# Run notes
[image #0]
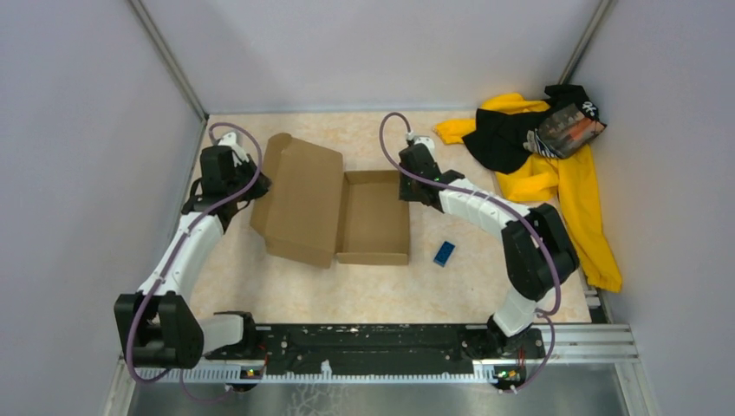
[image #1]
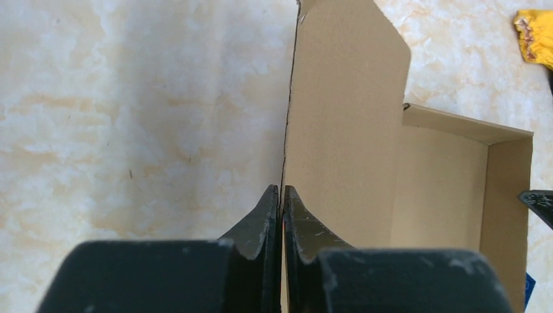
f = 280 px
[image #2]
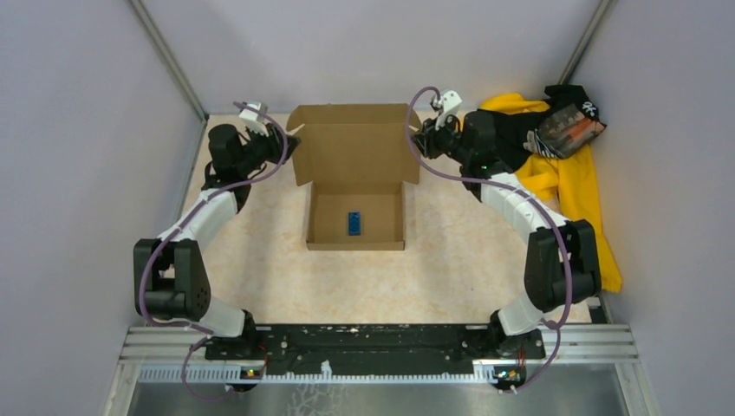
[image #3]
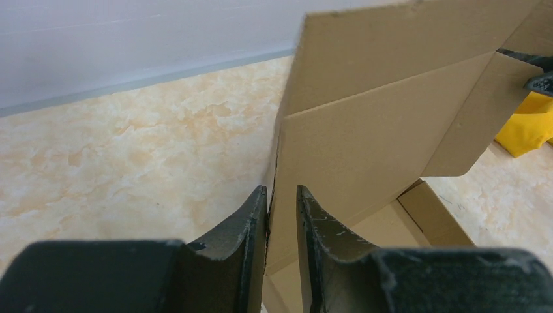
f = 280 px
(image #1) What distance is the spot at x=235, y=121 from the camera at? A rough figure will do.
Roughly 305 millimetres.
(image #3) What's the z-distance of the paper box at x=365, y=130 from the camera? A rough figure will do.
Roughly 210 millimetres.
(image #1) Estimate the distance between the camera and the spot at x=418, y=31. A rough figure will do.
Roughly 401 millimetres.
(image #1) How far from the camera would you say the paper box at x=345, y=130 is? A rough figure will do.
Roughly 218 millimetres.
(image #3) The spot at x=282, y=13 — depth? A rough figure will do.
Roughly 499 millimetres.
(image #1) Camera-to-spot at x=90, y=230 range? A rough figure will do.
Roughly 254 millimetres.
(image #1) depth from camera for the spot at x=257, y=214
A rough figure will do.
Roughly 105 millimetres.
